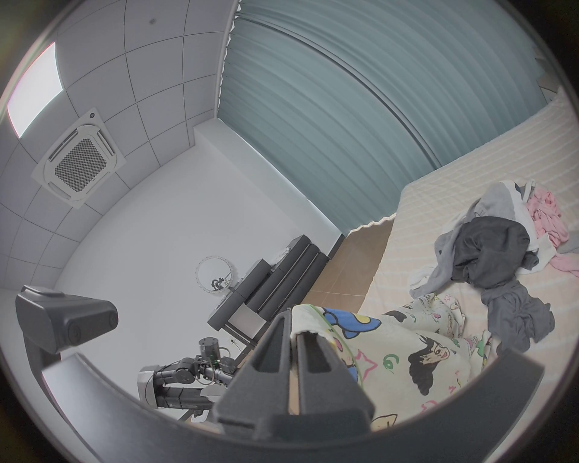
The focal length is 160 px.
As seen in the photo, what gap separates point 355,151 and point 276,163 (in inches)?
46.40

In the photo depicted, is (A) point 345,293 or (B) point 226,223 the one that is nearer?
(A) point 345,293

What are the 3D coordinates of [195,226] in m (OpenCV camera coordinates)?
(-1.310, -0.068, 1.981)

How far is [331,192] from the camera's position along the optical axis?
1.95 metres

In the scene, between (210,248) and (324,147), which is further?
(210,248)

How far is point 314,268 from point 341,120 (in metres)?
1.78

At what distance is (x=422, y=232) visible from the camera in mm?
607

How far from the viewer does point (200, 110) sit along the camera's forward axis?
1.76m

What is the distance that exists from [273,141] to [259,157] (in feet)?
1.25

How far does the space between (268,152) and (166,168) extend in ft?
5.53

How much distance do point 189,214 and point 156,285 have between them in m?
1.08

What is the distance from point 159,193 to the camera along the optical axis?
6.192 ft

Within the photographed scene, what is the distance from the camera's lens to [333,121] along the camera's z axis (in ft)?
4.17

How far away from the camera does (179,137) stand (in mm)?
1866

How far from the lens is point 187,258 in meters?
1.84

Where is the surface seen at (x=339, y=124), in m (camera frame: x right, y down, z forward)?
(0.475, -1.008, 1.264)

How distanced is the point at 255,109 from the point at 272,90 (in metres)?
0.39

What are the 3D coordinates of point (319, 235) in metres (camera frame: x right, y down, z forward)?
(0.442, 0.060, 2.239)

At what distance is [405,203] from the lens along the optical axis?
893mm

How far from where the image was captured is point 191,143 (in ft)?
7.17

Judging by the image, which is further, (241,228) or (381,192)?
(241,228)
